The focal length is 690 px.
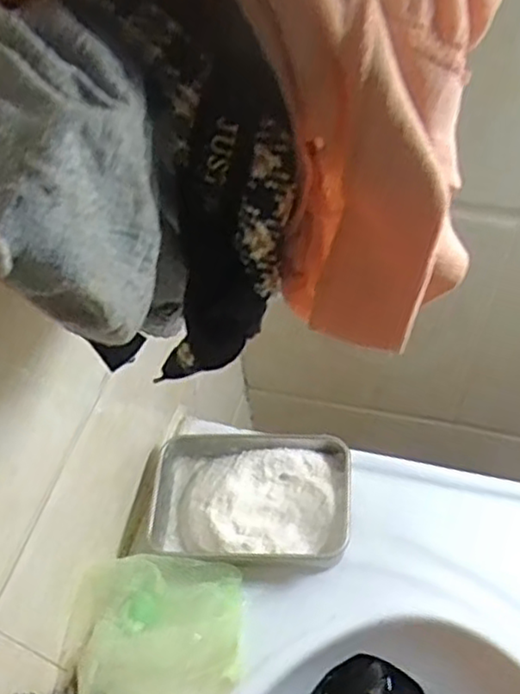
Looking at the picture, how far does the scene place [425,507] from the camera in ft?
1.716

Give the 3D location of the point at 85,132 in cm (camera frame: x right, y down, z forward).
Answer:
(-3.3, -4.1, 14.0)

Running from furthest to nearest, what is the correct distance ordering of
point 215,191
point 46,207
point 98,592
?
point 98,592 > point 215,191 > point 46,207

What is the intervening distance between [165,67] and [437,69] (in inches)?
3.02

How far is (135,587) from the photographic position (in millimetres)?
496

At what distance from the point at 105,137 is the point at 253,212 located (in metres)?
0.048

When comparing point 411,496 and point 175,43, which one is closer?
point 175,43

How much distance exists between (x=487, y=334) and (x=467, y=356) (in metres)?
0.042

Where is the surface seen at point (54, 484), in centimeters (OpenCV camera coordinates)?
(-12.5, 8.5, 42.0)

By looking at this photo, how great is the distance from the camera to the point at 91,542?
0.476 metres

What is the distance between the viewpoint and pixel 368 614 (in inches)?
18.83

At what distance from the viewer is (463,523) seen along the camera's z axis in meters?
0.512

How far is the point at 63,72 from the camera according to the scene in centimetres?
15.0

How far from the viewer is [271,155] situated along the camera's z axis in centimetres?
17.8

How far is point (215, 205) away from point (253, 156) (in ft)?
0.051

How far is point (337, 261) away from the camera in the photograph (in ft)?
0.648

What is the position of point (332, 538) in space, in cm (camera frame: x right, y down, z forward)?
(5.5, 14.4, 49.8)

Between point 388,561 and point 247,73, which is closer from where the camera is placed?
point 247,73

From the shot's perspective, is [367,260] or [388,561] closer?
[367,260]

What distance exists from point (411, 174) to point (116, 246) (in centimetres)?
7.6

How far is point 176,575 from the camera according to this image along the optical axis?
0.485 meters

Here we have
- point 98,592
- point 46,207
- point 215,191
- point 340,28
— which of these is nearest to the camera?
point 46,207

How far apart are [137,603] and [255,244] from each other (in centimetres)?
38.5
